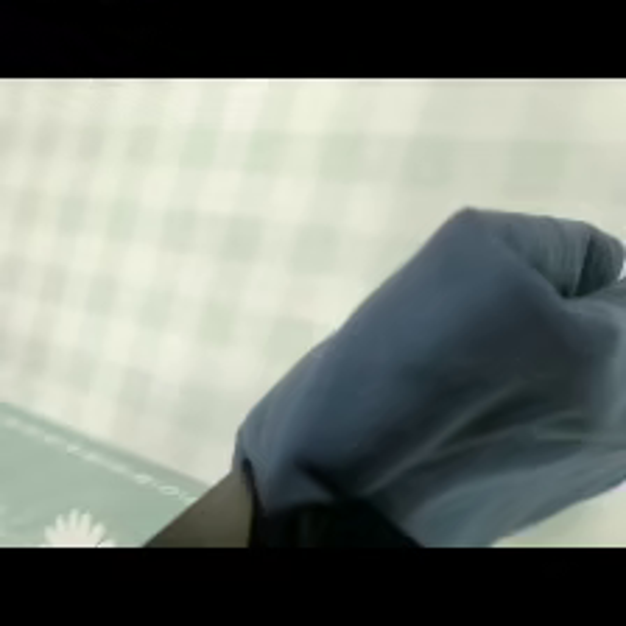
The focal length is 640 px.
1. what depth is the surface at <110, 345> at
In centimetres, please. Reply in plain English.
The depth is 67.7 cm.
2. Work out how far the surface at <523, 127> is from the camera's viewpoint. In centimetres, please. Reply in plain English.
46.2 cm, roughly.
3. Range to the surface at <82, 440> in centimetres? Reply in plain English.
68.6 cm.
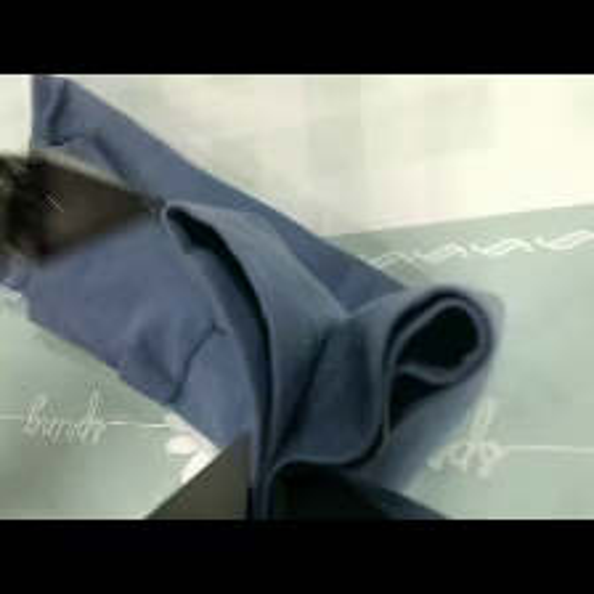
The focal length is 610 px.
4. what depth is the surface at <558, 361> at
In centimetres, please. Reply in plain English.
The depth is 34.5 cm.
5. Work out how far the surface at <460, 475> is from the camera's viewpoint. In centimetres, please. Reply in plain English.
37.1 cm, roughly.
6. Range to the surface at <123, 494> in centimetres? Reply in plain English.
46.8 cm.
